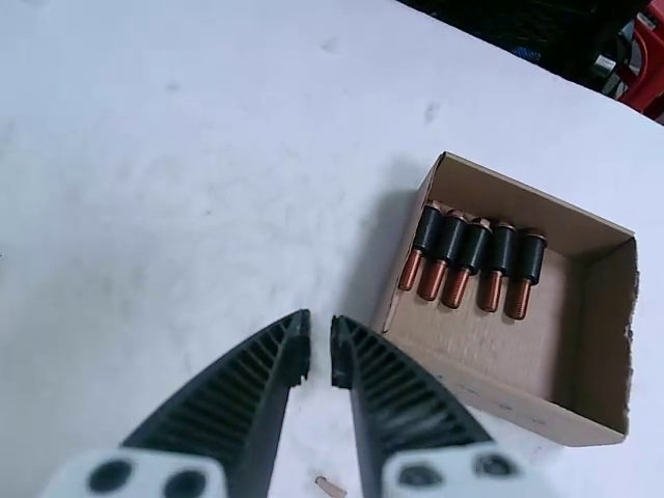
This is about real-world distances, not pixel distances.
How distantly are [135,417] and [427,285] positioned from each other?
0.658ft

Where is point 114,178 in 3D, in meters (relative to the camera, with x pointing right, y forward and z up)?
(-0.155, 0.324, 0.048)

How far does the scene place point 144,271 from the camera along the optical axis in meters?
0.30

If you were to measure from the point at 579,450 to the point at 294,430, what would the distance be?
191mm

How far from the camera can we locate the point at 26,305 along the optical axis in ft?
0.92

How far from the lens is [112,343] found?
281 millimetres

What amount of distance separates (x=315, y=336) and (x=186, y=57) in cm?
24.6

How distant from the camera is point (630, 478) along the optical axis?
0.31 meters

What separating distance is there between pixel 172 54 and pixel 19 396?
26.7 cm

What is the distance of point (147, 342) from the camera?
28.5 centimetres

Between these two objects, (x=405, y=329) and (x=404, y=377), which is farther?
(x=405, y=329)

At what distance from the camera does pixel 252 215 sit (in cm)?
33.3

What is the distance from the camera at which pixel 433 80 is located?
0.42 metres

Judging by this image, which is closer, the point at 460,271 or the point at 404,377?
the point at 404,377

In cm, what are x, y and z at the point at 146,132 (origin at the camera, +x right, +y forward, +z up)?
(-14.1, 34.3, 8.5)

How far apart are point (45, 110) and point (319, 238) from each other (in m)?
0.21

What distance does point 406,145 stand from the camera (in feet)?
1.26

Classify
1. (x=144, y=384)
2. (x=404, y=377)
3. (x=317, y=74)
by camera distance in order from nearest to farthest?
(x=404, y=377) → (x=144, y=384) → (x=317, y=74)

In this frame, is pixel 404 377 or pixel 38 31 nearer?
pixel 404 377

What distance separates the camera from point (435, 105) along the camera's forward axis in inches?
16.10

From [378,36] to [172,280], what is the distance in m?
0.28

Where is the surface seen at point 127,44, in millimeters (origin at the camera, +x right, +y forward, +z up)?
(-167, 370, 161)

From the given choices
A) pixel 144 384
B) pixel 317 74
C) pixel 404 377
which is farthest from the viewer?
pixel 317 74
